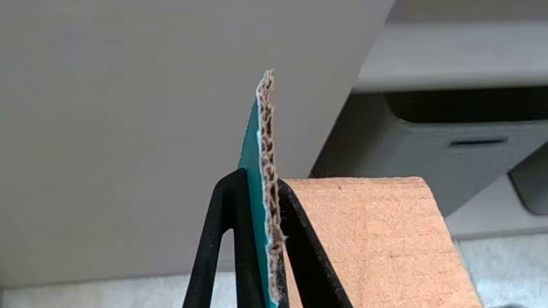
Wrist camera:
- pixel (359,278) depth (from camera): 0.134 meters
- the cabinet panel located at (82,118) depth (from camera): 0.425 meters
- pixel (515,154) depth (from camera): 0.733 meters
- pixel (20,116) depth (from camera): 0.403 meters
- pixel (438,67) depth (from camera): 0.523 meters
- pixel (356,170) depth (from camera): 0.731 meters
